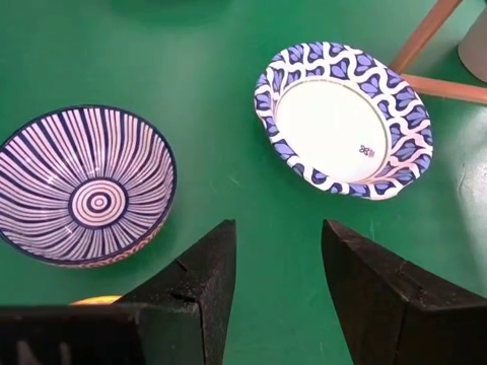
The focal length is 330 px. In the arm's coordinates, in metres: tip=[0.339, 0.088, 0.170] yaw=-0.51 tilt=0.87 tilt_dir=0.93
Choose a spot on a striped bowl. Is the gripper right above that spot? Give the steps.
Striped bowl: at (80, 183)
Going straight down, the gripper lands at: (236, 312)
Offset right in the image ≈ -0.131 m
Offset up in the image ≈ 0.091 m
Image right, in the arm's axes = (cos(yaw), sin(yaw)) = (cos(-0.51), sin(-0.51)) = (0.873, -0.488)
Image up, in the arm's axes = (-sin(yaw), cos(yaw)) = (0.488, 0.873)
Move = offset right × image right + offset up × image up = -0.131 × (0.873, -0.488) + 0.091 × (0.488, 0.873) = (-0.070, 0.143) m
Goal = tip + move = (0.339, 0.088) + (-0.070, 0.143) = (0.269, 0.231) m
Length of the move = √((-0.070)² + 0.143²) = 0.159 m
Lined up (within 0.02 m)? 0.159 ≥ 0.02, so no
